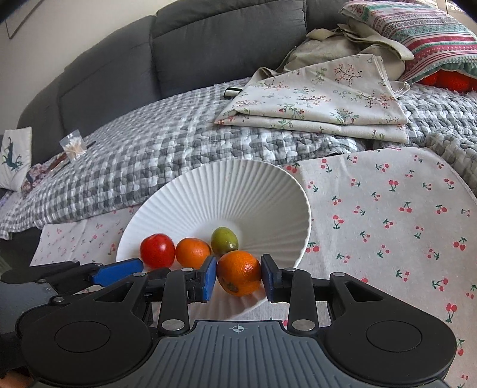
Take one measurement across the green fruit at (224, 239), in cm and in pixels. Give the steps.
Actual size ≈ 2.8 cm
Endpoints: (210, 245), (236, 235)
Size in the image = √((236 - 210)² + (245 - 235)²) = 28 px
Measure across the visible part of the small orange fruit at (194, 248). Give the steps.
Actual size ≈ 3.3 cm
Endpoints: (180, 264), (202, 240)
Size in the image = √((202 - 180)² + (264 - 240)²) = 33 px
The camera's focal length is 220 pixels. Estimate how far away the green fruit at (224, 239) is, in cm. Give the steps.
Distance from the camera = focal length × actual size / size in the image = 220 × 2.8 / 28 = 22.0 cm
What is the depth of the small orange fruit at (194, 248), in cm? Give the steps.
Distance from the camera = focal length × actual size / size in the image = 220 × 3.3 / 33 = 22.0 cm
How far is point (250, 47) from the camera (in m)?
0.585
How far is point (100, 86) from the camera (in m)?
0.716
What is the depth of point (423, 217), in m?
0.174
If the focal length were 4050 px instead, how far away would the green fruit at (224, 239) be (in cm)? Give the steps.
Distance from the camera = focal length × actual size / size in the image = 4050 × 2.8 / 28 = 405.0 cm
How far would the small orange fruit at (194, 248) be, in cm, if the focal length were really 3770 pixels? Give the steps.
Distance from the camera = focal length × actual size / size in the image = 3770 × 3.3 / 33 = 377.0 cm
